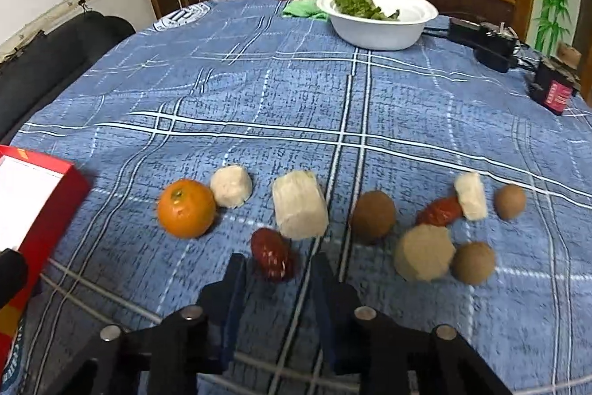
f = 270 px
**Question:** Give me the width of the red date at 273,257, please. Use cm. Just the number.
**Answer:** 1.6

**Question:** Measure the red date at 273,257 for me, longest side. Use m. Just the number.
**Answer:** 0.028

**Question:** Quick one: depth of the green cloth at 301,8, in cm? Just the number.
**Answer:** 36.5

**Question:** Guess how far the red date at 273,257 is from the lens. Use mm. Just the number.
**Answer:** 119

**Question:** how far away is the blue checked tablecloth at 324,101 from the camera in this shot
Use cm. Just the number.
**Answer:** 20.8

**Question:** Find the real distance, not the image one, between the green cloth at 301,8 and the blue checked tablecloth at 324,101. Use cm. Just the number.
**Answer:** 27.3

